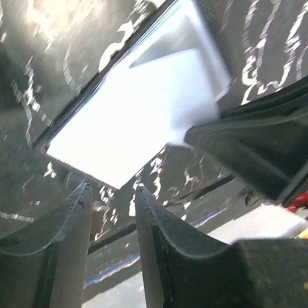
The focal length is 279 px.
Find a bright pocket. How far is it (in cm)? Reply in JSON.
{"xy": [139, 108], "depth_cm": 22.1}
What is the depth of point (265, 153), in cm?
18.4
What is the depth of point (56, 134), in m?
0.203
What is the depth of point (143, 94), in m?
0.215
